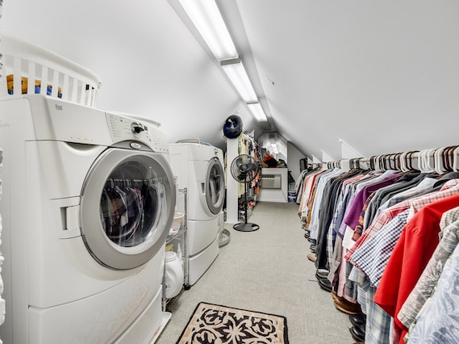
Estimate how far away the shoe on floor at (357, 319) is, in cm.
135.4
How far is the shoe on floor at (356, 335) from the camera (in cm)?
126.9
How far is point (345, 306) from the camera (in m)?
1.499
